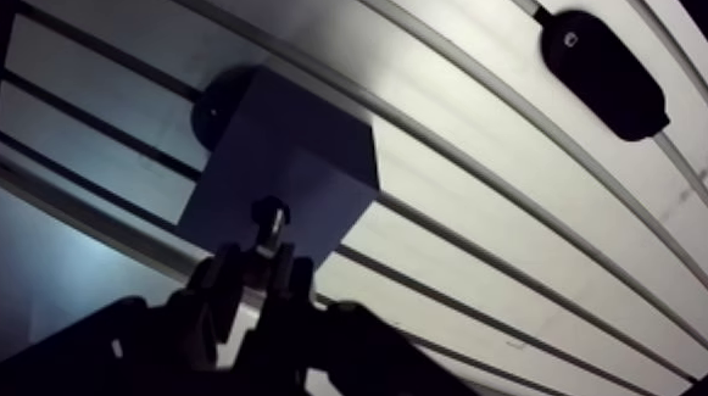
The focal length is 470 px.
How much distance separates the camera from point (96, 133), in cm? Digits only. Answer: 26.9
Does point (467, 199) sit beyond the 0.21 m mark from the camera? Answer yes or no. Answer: Yes
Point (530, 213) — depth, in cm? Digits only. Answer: 31.3
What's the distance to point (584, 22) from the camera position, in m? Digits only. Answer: 0.226
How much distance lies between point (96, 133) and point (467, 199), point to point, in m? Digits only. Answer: 0.247
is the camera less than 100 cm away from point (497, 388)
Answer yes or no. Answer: Yes
